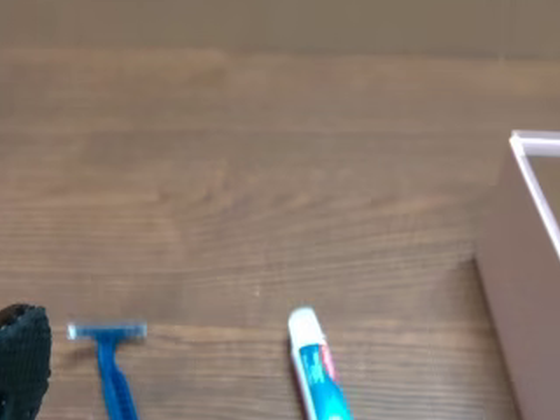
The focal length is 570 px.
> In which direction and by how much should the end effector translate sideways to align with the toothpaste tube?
My estimate is 5 mm right.
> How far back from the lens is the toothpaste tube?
Roughly 283 mm.
